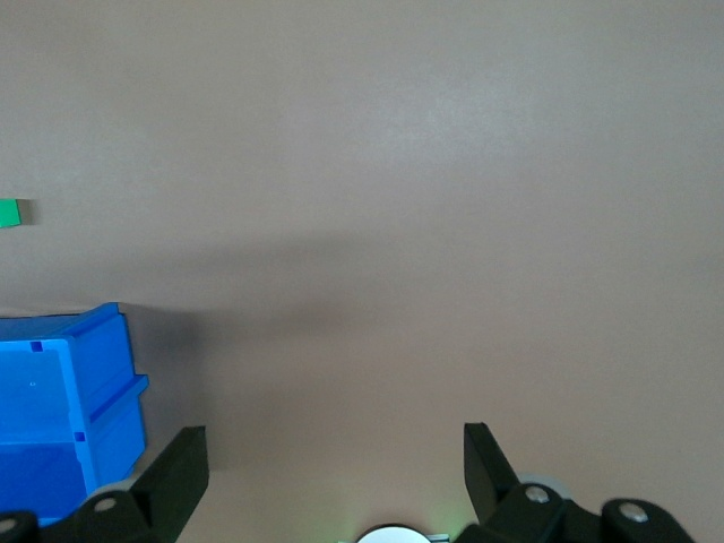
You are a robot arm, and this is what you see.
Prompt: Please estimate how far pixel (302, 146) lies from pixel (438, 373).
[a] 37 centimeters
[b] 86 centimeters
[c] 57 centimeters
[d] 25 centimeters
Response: a

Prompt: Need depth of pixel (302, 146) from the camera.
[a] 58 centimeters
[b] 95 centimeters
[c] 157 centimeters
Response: a

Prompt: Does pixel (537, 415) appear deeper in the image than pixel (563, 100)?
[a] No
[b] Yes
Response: b

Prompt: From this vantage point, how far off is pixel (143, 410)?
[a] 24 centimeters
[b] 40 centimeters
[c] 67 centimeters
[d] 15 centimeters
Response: c

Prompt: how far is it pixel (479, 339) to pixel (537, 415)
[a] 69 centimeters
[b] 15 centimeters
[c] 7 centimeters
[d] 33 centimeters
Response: b

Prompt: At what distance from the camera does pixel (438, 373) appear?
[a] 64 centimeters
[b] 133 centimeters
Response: a

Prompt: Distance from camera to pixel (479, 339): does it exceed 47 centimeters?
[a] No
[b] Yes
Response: b

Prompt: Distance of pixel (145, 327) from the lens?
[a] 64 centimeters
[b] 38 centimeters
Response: a

